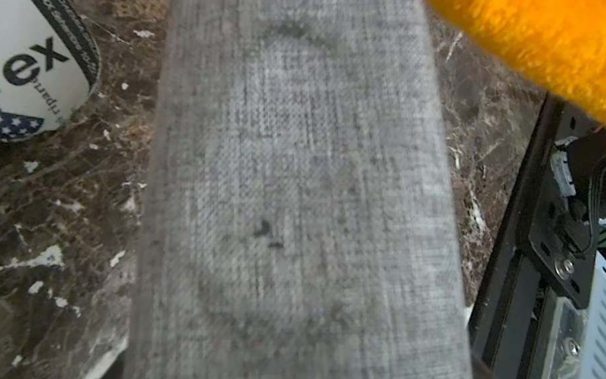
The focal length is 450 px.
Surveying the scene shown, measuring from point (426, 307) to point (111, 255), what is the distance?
14.5cm

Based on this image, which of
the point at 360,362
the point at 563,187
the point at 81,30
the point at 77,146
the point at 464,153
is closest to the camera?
the point at 360,362

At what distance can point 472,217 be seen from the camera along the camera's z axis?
31.8 cm

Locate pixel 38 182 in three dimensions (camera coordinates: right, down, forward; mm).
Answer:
(-105, -3, 176)

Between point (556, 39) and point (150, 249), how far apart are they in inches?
4.55

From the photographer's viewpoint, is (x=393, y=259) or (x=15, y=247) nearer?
(x=393, y=259)

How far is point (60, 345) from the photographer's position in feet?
0.560

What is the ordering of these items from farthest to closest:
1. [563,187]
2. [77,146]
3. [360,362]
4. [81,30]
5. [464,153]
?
[563,187] > [464,153] > [77,146] > [81,30] > [360,362]

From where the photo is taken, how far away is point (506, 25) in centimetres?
11.7

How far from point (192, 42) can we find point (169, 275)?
4.3 centimetres

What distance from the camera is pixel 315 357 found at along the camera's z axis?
7.5 centimetres

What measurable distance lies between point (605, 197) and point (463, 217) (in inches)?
5.16

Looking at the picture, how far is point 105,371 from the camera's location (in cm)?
9.3

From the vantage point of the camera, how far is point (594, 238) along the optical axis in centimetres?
36.8

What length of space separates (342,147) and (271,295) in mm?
27

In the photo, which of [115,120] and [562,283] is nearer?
[115,120]

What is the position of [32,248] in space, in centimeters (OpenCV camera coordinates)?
(-10.2, 2.0, 17.1)

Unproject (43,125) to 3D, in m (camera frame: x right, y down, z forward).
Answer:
(-0.093, -0.022, 0.158)

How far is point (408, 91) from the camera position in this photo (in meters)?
0.087

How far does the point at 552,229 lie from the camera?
0.348 m

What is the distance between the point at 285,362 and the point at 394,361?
17mm

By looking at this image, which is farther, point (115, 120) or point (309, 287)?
point (115, 120)

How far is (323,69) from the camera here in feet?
0.283
